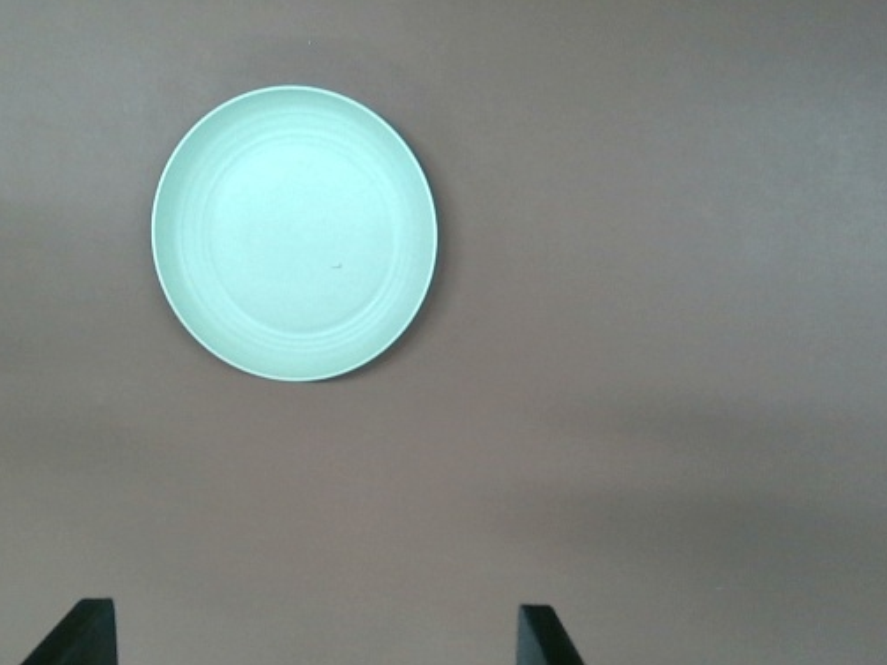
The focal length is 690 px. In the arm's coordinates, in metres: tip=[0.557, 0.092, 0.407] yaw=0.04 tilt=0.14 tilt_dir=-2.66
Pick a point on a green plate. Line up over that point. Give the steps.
Green plate: pixel (295, 235)
Spot straight below the gripper: (411, 355)
Error right in the image: about -0.093 m
Error up in the image: about 0.098 m
Image right, in the arm's axes = (cos(yaw), sin(yaw)) = (cos(0.04), sin(0.04)) = (0.999, 0.040)
Image up, in the arm's axes = (-sin(yaw), cos(yaw)) = (-0.040, 0.999)
Move = error right * image right + error up * image up = -0.093 * (0.999, 0.040) + 0.098 * (-0.040, 0.999) = (-0.097, 0.094) m
Target = tip + move = (0.557, 0.092) + (-0.097, 0.094) = (0.460, 0.186) m
Length of the move = sqrt((-0.097)^2 + 0.094^2) = 0.135 m
Lined up before moving (within 0.02 m)? 0.135 >= 0.02, so no
